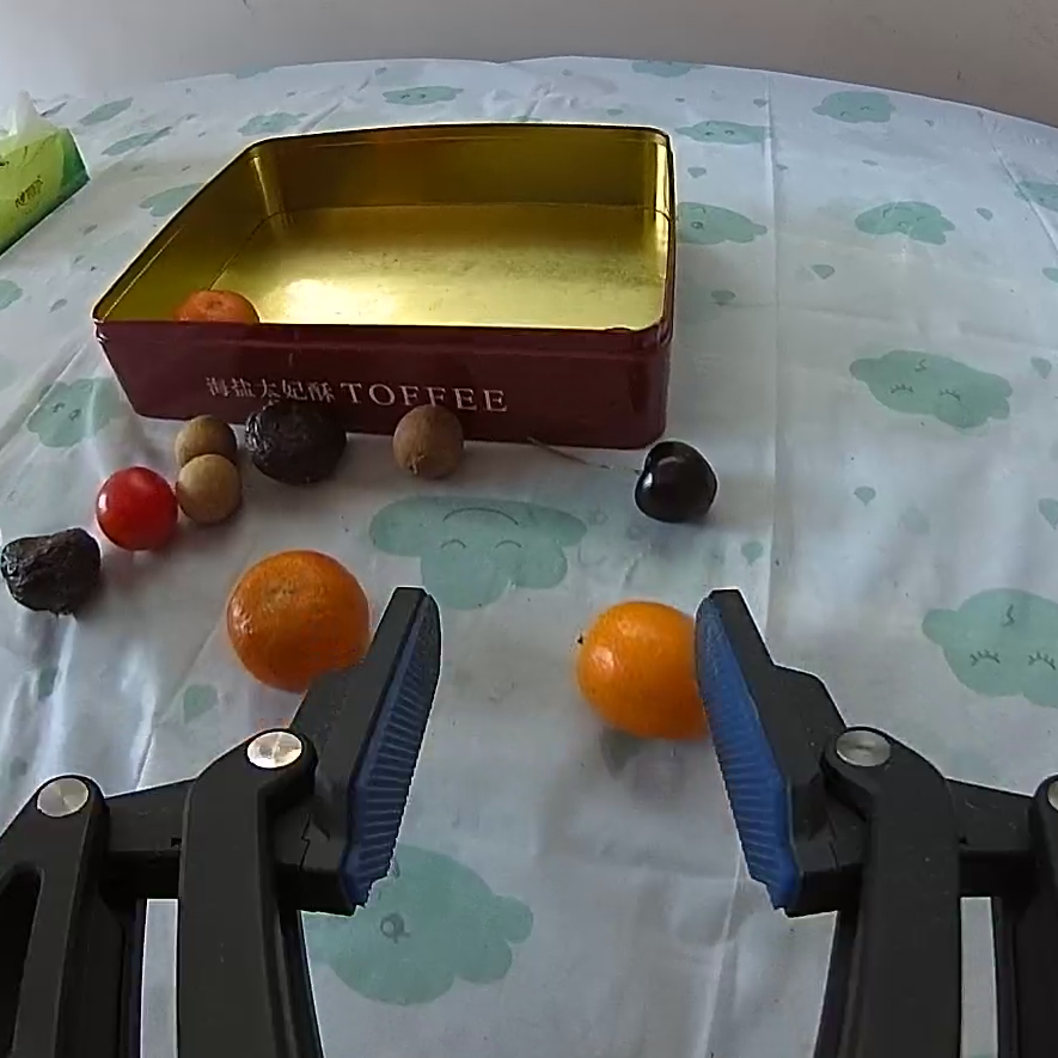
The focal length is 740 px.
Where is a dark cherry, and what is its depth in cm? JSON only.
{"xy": [678, 479], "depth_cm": 22.9}
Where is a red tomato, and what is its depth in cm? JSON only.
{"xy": [134, 502], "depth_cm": 22.3}
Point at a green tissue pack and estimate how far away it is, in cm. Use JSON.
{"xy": [28, 161], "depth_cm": 42.9}
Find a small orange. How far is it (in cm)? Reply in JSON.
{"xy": [638, 647], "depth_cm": 17.6}
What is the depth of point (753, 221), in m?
0.377
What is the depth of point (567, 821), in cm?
17.1
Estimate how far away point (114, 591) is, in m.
0.221
